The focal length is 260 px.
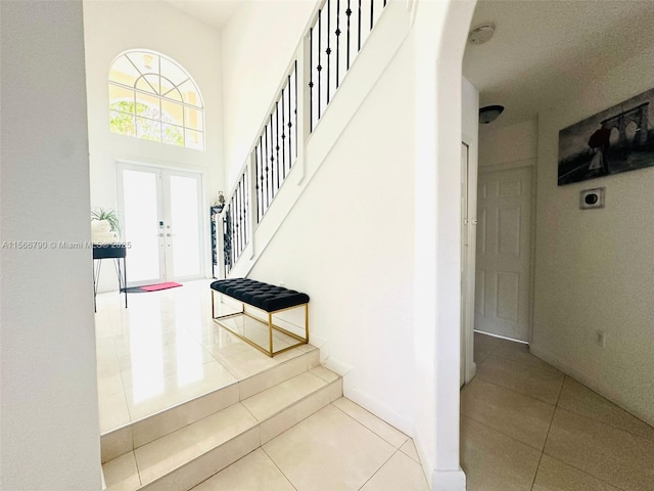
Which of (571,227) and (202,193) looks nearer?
(571,227)

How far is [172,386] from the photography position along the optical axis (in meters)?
1.66

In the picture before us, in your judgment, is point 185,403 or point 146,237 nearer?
point 185,403

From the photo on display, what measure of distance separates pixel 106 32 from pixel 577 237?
6.66 m

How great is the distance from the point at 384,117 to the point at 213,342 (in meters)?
2.27

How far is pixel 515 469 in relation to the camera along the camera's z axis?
4.64 feet

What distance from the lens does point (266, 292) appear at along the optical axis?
233 cm

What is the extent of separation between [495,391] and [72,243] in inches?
112

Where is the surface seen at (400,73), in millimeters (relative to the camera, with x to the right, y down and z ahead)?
(446, -1052, 1583)

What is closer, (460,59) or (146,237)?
(460,59)

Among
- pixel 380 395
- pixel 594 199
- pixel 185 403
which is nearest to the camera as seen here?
pixel 185 403

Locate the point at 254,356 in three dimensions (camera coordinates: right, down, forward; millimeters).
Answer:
(-575, 885, 2068)

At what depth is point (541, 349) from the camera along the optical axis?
104 inches

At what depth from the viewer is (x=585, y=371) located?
2191 millimetres

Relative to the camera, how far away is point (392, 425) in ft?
5.57

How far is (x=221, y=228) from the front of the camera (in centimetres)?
445

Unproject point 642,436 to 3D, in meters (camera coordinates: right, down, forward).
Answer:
(1.97, 1.19, 1.62)

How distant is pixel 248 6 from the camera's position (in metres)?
4.62

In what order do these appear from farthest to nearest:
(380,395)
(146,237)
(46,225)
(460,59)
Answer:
1. (146,237)
2. (380,395)
3. (460,59)
4. (46,225)

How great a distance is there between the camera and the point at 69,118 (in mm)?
945

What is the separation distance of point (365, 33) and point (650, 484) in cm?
407

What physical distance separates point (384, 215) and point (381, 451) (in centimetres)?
141

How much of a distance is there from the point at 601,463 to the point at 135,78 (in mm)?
6932
